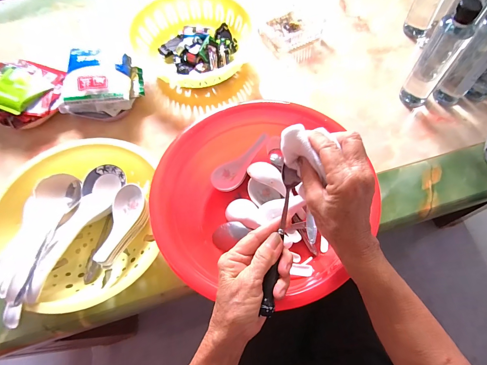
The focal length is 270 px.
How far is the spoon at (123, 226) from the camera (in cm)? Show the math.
Opposite edges: (137, 185), (106, 267)
True size parallel to the image plane ≈ 12.9 cm
Size in the image = √((137 - 106)² + (267 - 185)²) = 88 px
Depth = focal length · true size / size in the image = 270 · 12.9 / 88 = 39.6 cm
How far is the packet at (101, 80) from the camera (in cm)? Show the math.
Opposite edges: (62, 84), (143, 84)
True size parallel to the image plane ≈ 15.0 cm
Size in the image = 143 - 62 = 81 px
Depth = focal length · true size / size in the image = 270 · 15.0 / 81 = 50.0 cm
